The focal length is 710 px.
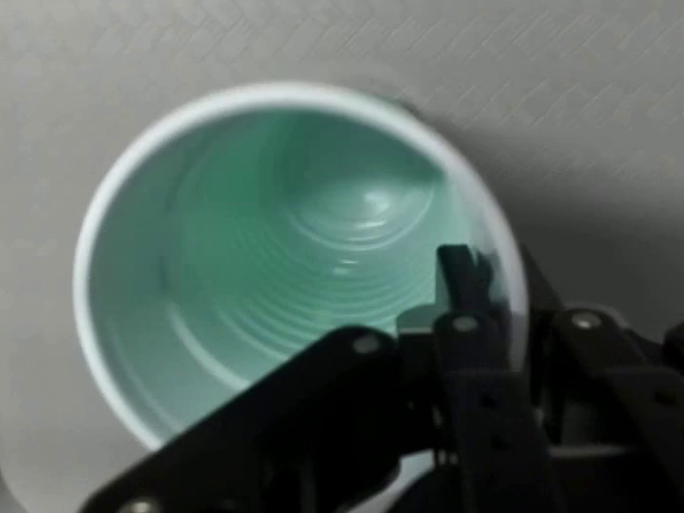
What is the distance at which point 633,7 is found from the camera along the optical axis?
23.0 centimetres

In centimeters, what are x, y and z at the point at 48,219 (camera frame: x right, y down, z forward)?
(-11.1, -1.4, 27.1)

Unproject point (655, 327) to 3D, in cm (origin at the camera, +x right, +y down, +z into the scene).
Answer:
(11.5, 2.6, 26.0)

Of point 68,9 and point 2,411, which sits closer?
point 68,9

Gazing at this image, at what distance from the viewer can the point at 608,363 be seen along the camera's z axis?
0.11 metres

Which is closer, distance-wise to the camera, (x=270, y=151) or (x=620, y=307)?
(x=270, y=151)

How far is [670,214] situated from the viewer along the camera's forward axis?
248 millimetres

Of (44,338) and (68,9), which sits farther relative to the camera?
(44,338)

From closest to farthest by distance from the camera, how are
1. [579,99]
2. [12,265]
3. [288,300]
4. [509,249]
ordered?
[509,249] < [288,300] < [579,99] < [12,265]

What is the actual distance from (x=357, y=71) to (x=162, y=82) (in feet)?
0.23

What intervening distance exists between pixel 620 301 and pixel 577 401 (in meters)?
0.15

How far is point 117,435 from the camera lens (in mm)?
296

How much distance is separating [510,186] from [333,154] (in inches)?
2.61

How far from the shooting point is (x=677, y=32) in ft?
0.76

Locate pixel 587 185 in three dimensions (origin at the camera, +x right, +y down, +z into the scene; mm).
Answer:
(87, -25, 248)

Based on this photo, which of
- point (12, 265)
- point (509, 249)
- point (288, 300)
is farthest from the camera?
point (12, 265)

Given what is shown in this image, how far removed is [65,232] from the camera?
0.27 m

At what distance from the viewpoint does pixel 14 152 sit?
26.5 centimetres

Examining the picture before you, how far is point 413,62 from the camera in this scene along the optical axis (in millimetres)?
242

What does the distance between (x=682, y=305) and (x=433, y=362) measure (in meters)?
0.17

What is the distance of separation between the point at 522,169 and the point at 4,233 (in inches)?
7.72

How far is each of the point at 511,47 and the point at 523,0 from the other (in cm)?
1.6

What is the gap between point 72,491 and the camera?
30.6cm
